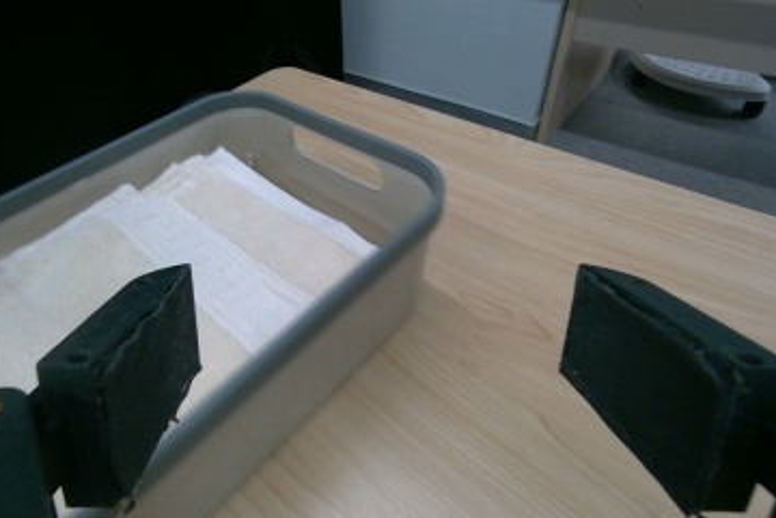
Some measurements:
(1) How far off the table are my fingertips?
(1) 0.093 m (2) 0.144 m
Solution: (2) 0.144 m
